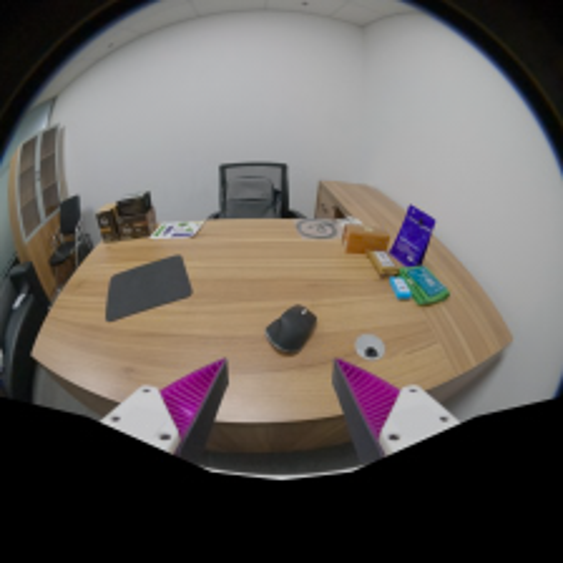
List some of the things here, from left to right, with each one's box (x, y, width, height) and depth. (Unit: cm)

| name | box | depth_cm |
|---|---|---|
| brown cardboard box | [96, 204, 25, 37] | 64.0 |
| dark gray mouse pad | [106, 256, 85, 66] | 54.8 |
| brown cardboard box | [118, 209, 38, 32] | 69.0 |
| white printed paper | [151, 221, 53, 18] | 78.2 |
| black office chair | [209, 163, 95, 56] | 116.1 |
| black computer mouse | [266, 304, 51, 50] | 40.2 |
| brown cardboard box | [342, 224, 48, 30] | 67.2 |
| small blue box | [390, 276, 22, 23] | 55.7 |
| purple sign | [390, 206, 45, 60] | 64.4 |
| green packet | [400, 266, 50, 38] | 53.7 |

